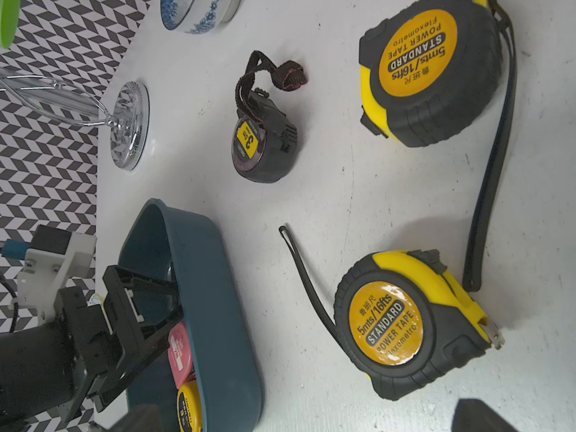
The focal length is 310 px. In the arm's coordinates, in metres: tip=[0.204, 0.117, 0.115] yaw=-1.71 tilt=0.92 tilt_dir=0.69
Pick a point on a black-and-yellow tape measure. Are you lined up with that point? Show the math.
Black-and-yellow tape measure: pixel (395, 325)
Going straight down, the gripper lands at: (402, 364)
Gap right in the picture ≈ -0.002 m
Gap up in the picture ≈ 0.017 m
Picture right, in the arm's axes = (cos(yaw), sin(yaw)) = (cos(-1.71), sin(-1.71)) = (-0.139, -0.990)
Picture up, in the arm's axes = (-sin(yaw), cos(yaw)) = (0.990, -0.139)
Move = gap right * picture right + gap up * picture up = -0.002 * (-0.139, -0.990) + 0.017 * (0.990, -0.139) = (0.017, 0.000) m
New position = tip + move = (0.204, 0.117) + (0.017, 0.000) = (0.221, 0.117) m
Distance to move = sqrt(0.017^2 + 0.000^2) = 0.017 m
Lined up (within 0.02 m)? 0.017 < 0.02, so yes
